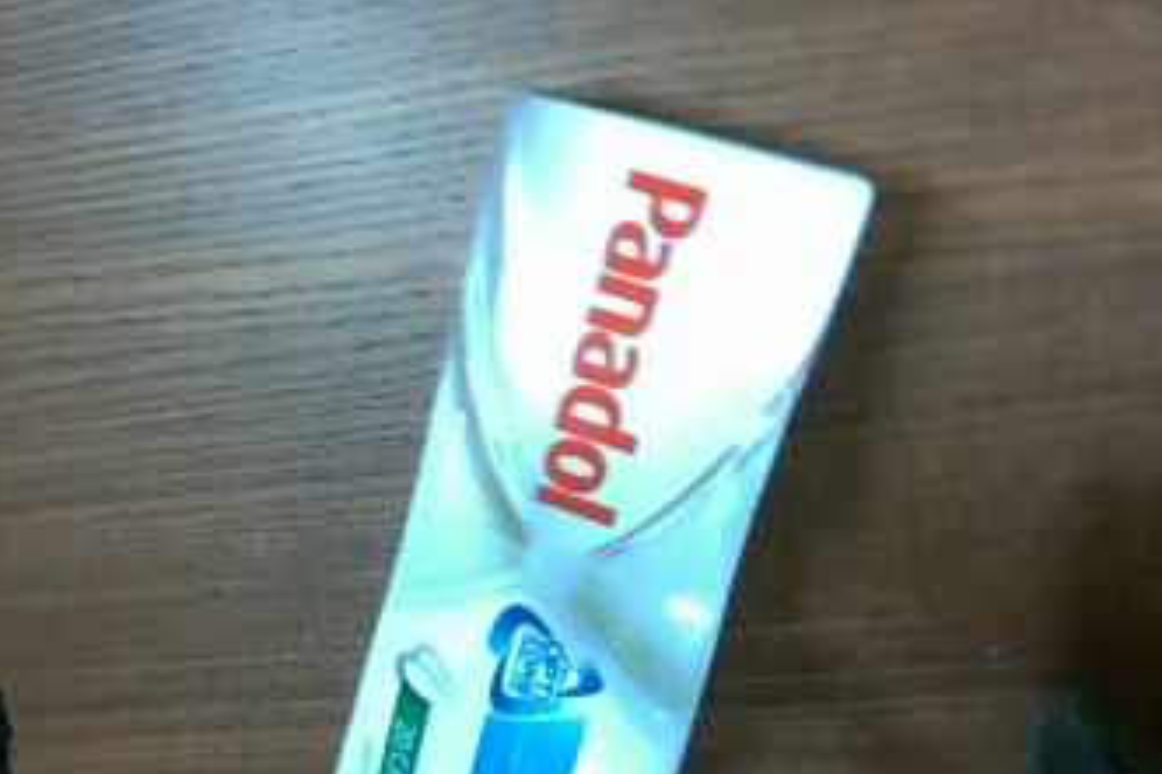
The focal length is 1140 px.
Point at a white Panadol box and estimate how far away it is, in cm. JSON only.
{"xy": [666, 239], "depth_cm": 14.8}
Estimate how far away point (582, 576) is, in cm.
15.8
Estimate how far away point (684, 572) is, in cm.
15.4
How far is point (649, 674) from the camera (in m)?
0.159
